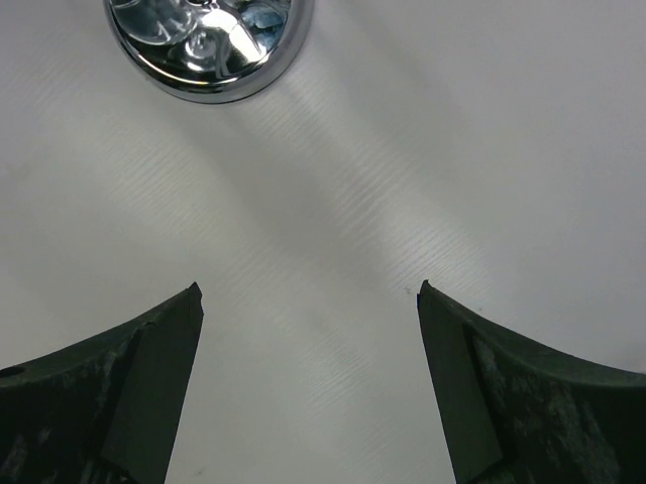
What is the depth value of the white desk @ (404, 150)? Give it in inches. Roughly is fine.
11 inches
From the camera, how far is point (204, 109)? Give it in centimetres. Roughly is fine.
30 centimetres
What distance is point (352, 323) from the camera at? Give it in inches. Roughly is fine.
12 inches
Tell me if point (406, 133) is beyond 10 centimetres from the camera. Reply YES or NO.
YES
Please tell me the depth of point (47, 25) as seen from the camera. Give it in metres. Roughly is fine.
0.29 metres
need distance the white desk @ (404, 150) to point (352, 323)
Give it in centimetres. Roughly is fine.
14 centimetres
